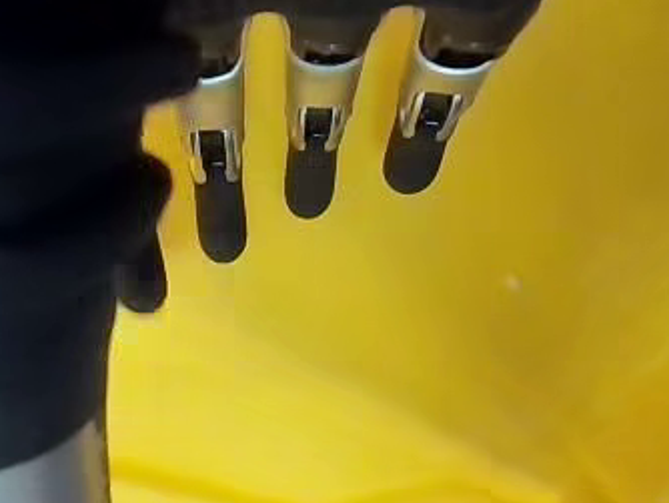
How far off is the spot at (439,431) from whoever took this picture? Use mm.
243

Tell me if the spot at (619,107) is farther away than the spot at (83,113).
Yes

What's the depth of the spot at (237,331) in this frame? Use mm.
193

